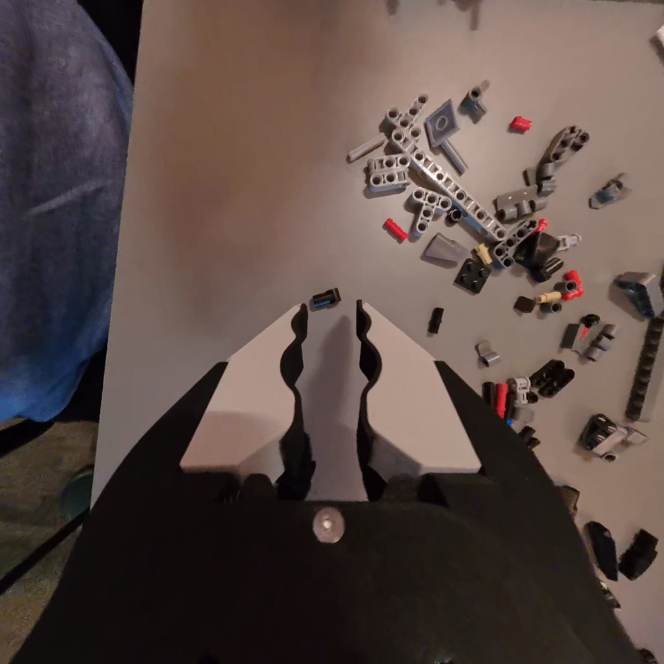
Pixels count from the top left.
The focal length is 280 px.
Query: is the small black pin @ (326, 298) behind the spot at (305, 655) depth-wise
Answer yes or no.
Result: Yes.
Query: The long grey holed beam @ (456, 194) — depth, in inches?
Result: Approximately 6.3 in.
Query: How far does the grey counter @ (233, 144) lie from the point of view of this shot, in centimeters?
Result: Approximately 15.9 cm.
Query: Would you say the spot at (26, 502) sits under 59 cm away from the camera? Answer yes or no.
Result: No.
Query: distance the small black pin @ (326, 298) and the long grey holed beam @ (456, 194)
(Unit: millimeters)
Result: Approximately 95 mm.
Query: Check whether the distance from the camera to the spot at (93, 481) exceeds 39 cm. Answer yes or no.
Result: No.
